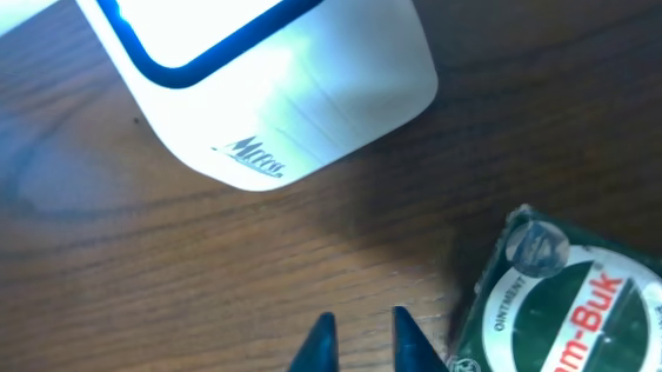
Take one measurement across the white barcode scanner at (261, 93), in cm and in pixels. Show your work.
True size ≈ 10.3 cm
Edges: (132, 93), (435, 93)
Size in pixels = 435 - 132 = 303 px
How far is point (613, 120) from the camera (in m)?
0.14
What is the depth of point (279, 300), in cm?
17.3
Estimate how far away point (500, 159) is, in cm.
14.9
